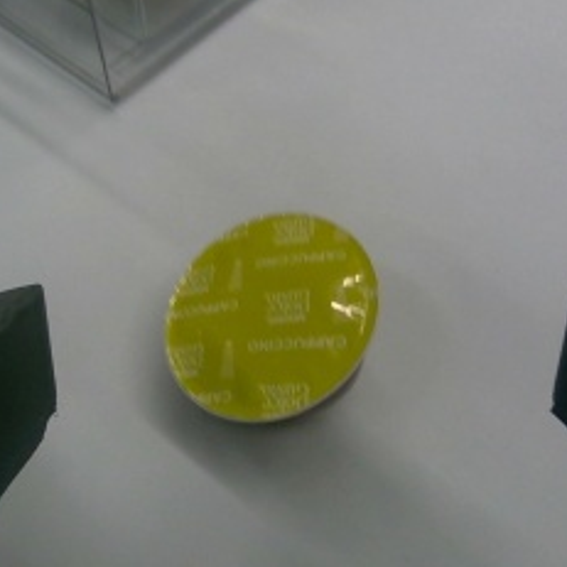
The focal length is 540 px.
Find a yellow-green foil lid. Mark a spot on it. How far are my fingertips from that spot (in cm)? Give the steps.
Where the fingertips would meet: at (299, 303), depth: about 11.2 cm
Yellow-green foil lid: at (273, 303), depth: about 12.4 cm
Forward = object depth - fingertip depth = 12.4 - 11.2 = 1.2 cm
Right of the fingertips: about -0.5 cm
Down from the fingertips: about 0.1 cm
Straight-line distance = sqrt(forward^2 + right^2 + down^2) = sqrt(1.2^2 + (-0.5)^2 + 0.1^2) = 1.3 cm
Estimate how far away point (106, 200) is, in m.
0.18
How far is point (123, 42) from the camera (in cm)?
18.3
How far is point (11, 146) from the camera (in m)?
0.18
